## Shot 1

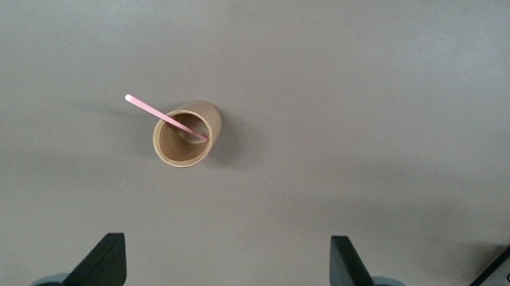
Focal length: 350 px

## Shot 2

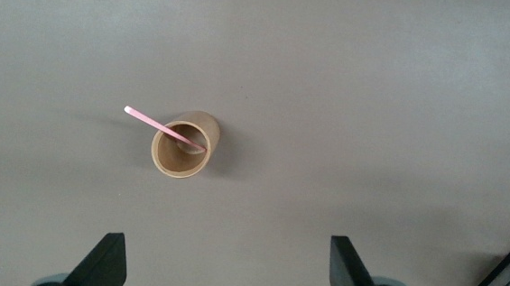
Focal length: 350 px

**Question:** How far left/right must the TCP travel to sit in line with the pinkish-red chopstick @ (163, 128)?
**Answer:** Left by 10.6 centimeters.

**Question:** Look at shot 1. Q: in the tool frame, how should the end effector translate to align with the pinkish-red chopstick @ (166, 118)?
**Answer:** Left by 10.1 centimeters; up by 2.3 centimeters.

